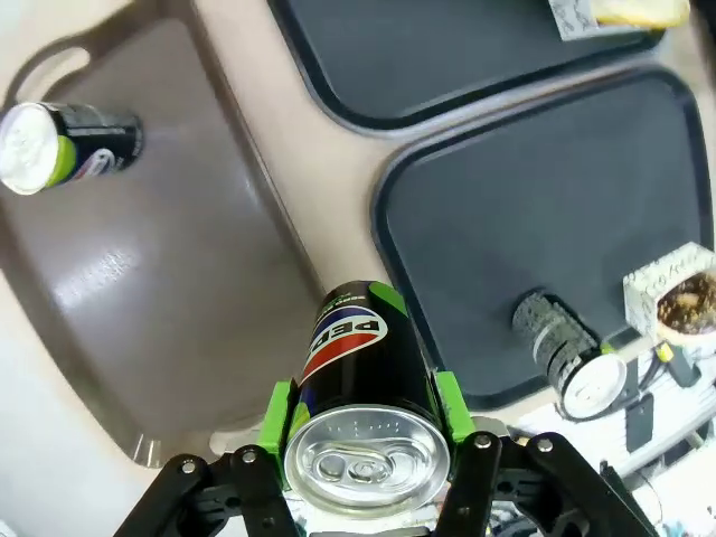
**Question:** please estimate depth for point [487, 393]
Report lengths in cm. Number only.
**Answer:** 37.3

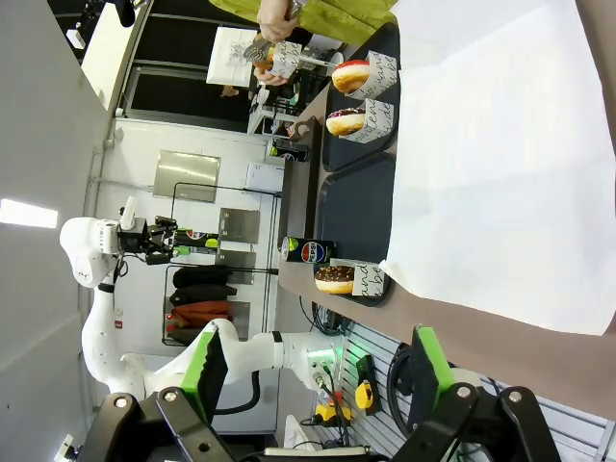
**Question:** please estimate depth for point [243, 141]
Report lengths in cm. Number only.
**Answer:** 338.4

